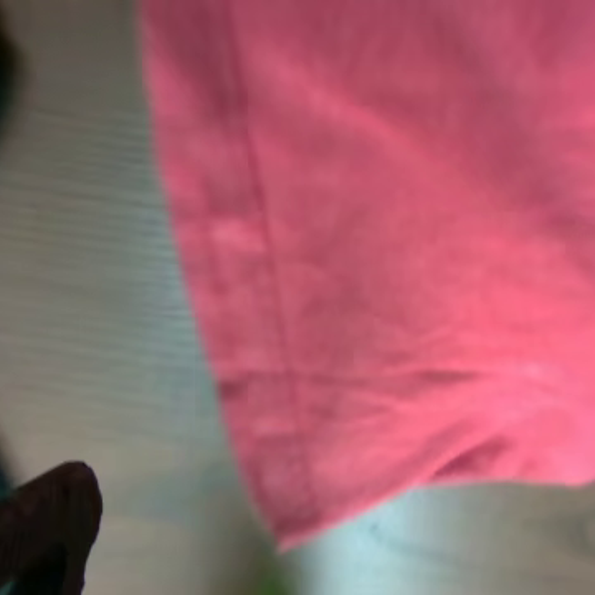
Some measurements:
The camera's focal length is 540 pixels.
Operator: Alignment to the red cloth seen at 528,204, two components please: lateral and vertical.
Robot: right: 5.8 cm, then up: 2.1 cm
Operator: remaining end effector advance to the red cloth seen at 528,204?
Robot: 10.6 cm
